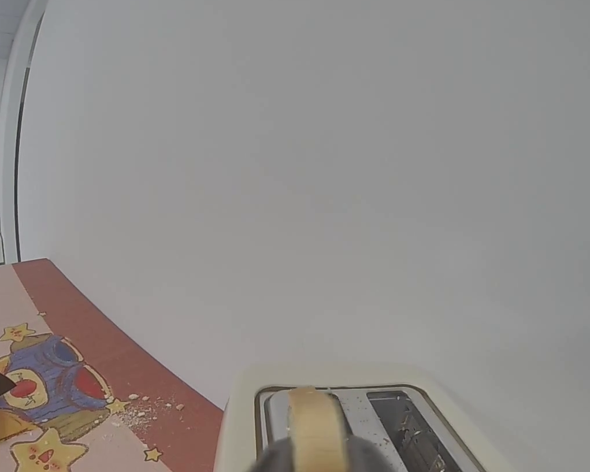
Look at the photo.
Query: Guess how far the point at <345, 376> is from the lens. Roughly is fine.
Result: 6 inches.
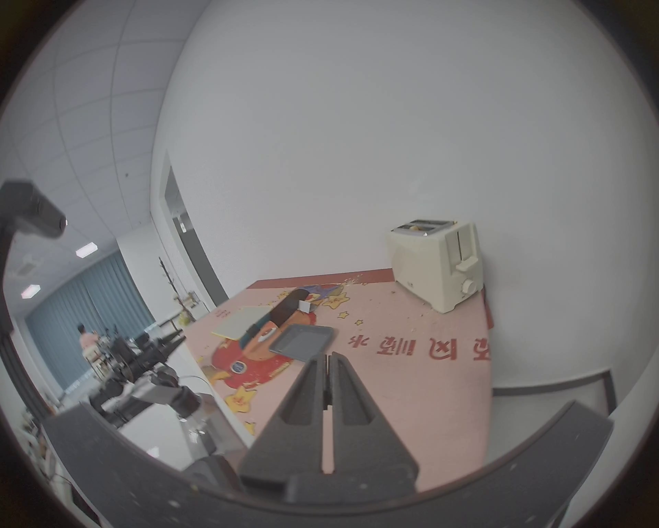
Query: Guess how far the toaster at <436, 263> is from the lens. Roughly is fine.
Result: 12 inches.
